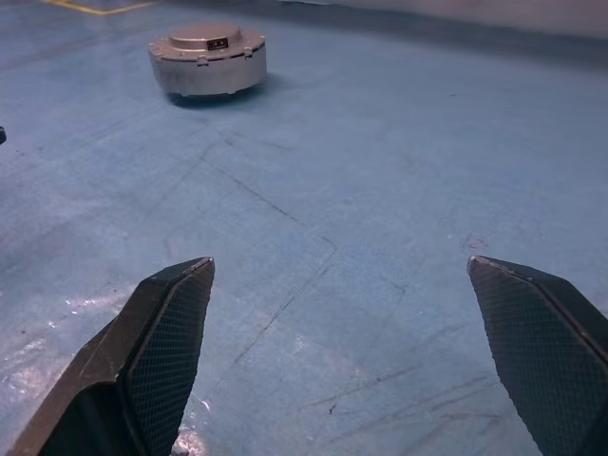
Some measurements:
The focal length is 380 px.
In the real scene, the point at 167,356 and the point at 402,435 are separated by 3.1 in, point to point.
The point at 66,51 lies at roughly 17.3 in from the camera.
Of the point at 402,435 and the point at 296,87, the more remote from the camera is the point at 296,87.
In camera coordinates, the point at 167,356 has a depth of 2.9 in.
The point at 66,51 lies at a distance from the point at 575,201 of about 20.5 in.
